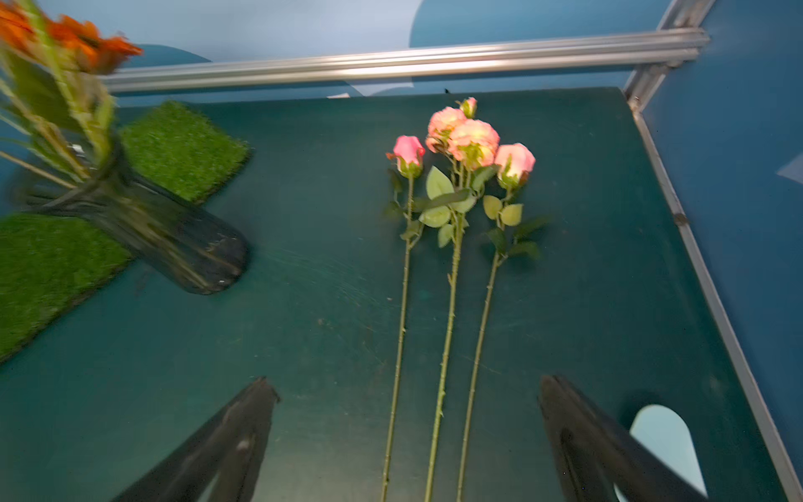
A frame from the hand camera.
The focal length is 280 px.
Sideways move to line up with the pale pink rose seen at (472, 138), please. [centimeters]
10.2 cm to the right, roughly.
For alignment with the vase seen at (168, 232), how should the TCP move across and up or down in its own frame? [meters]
Move 0.281 m to the left and 0.054 m down.
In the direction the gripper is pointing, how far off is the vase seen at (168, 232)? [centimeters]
24.1 cm from the fingertips.
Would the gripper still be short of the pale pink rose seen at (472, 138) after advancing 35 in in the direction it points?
No
